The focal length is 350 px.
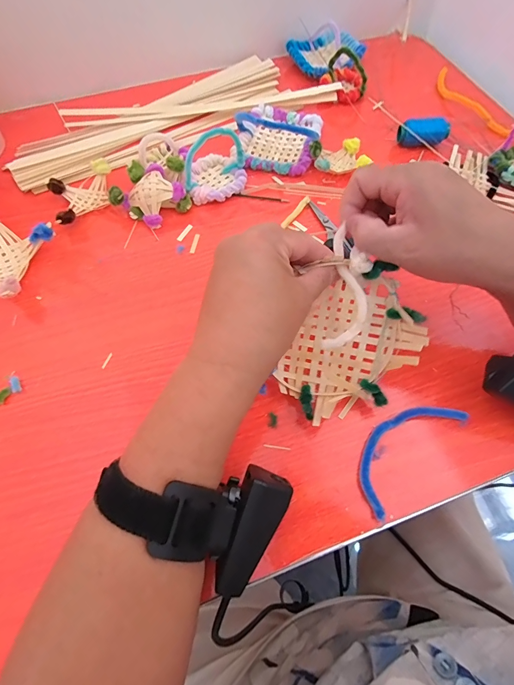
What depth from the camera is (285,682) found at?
302 millimetres

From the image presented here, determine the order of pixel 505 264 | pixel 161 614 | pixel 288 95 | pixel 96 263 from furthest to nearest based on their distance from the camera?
pixel 288 95
pixel 96 263
pixel 505 264
pixel 161 614

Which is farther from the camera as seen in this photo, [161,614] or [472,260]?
[472,260]

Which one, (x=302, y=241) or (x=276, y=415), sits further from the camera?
(x=276, y=415)

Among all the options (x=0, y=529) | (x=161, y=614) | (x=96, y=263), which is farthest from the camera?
(x=96, y=263)

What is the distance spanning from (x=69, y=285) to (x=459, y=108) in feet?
1.69

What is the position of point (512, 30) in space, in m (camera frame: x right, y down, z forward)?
(0.254, -0.310, 0.348)

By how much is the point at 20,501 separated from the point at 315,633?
29.6 cm

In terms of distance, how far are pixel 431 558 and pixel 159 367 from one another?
387 mm

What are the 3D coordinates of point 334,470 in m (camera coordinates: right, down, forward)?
(0.058, 0.095, 0.261)

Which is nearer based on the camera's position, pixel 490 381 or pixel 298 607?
pixel 490 381

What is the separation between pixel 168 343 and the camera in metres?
0.31

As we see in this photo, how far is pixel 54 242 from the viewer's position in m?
0.36

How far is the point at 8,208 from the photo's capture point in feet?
1.25

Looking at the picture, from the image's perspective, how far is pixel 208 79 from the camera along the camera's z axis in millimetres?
470

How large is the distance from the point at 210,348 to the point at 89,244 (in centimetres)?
24.6

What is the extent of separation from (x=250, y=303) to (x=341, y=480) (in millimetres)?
153

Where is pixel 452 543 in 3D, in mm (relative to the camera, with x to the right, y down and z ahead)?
(229, 236, 410)

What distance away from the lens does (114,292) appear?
0.33 m

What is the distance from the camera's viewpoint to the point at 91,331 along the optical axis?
12.43 inches

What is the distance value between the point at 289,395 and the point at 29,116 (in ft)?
1.63

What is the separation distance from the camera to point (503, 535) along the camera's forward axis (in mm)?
903

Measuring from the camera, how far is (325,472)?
261 mm
